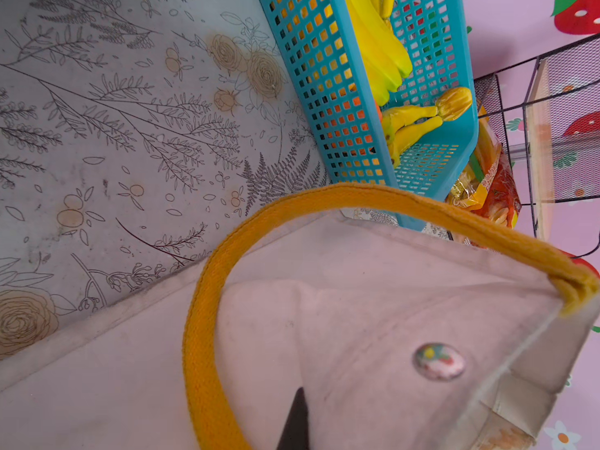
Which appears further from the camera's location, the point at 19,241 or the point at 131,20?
the point at 131,20

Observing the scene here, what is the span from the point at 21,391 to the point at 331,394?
0.670 ft

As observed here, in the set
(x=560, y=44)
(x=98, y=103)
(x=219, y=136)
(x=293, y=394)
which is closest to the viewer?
(x=293, y=394)

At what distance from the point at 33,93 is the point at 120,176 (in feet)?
0.193

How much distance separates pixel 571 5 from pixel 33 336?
74.7 cm

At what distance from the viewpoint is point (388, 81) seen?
0.327 m

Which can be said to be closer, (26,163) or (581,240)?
(26,163)

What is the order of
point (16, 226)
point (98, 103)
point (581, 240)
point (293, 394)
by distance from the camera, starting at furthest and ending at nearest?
point (581, 240) > point (98, 103) > point (16, 226) > point (293, 394)

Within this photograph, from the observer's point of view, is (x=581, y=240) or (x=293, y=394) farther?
(x=581, y=240)

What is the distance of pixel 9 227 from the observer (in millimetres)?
174

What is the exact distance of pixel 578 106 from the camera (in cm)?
59.0

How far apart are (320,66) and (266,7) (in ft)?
0.264

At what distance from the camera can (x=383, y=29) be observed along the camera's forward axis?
331 millimetres

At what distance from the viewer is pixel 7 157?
0.574 ft

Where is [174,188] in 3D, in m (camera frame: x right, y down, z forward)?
(-0.101, -0.027, 0.232)

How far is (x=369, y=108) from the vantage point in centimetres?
24.4

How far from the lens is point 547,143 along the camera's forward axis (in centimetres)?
46.9

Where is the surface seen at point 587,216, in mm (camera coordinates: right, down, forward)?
(716, -20, 632)

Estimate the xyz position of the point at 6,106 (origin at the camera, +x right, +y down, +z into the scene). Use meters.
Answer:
(-0.168, -0.063, 0.176)

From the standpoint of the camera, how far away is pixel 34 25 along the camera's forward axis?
0.185 meters

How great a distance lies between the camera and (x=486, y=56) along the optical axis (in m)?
0.534

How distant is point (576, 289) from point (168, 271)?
243 mm

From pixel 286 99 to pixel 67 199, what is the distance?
21.0 cm
